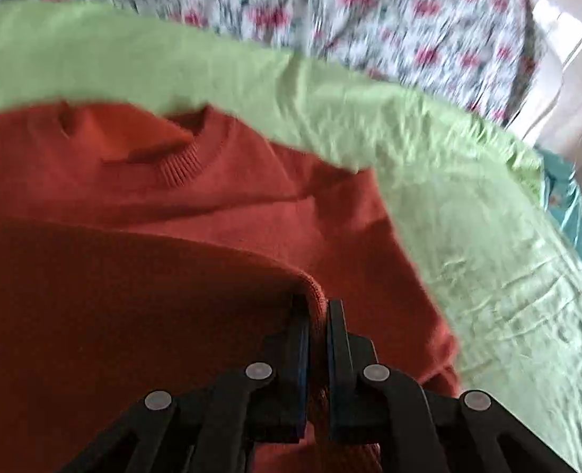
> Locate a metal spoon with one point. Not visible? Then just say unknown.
unknown
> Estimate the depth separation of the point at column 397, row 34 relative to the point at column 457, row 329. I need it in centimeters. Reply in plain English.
The offset in depth of the point at column 397, row 34 relative to the point at column 457, row 329 is 13.9 cm.
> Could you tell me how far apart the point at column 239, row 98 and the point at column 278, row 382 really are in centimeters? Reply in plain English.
The segment joining the point at column 239, row 98 and the point at column 278, row 382 has a length of 32.3 cm.
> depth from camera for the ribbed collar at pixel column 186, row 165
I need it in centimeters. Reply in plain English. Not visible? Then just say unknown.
The range from the camera to the ribbed collar at pixel column 186, row 165 is 24.2 cm.
